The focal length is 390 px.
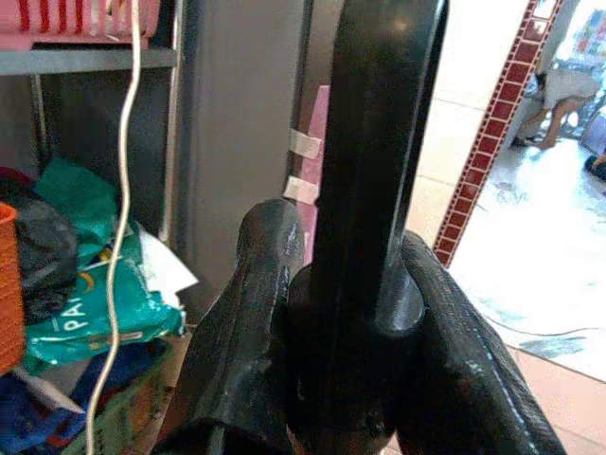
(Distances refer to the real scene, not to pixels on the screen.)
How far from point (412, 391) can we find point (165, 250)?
72.5 cm

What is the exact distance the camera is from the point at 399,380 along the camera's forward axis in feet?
0.207

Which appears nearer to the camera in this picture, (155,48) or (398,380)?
(398,380)

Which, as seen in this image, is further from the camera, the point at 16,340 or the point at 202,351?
the point at 16,340

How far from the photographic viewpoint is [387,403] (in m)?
0.065

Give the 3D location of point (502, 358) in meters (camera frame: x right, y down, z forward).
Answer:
(0.029, 0.020, 0.057)

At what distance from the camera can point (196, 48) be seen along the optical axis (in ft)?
1.917

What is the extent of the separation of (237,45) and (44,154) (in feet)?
1.368

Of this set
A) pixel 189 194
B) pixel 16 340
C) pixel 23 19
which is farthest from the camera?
pixel 189 194

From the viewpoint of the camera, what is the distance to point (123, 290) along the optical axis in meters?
0.667

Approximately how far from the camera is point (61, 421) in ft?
2.189

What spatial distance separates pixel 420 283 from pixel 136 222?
0.756 metres

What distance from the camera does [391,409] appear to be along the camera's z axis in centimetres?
6.7

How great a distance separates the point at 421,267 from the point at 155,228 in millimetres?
726

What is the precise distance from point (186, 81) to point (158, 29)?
0.079 meters

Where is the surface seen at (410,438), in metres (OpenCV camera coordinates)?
(0.018, 0.036, 0.066)

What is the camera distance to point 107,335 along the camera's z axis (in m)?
0.623

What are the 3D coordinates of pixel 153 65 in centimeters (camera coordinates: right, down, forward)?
(-22.8, -24.3, 58.0)

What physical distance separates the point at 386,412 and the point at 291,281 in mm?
28

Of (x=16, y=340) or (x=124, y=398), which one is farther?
(x=124, y=398)

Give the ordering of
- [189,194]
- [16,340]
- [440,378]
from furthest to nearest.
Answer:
[189,194] > [16,340] > [440,378]

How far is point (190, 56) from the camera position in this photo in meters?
0.594

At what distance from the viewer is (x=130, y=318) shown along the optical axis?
0.647 metres
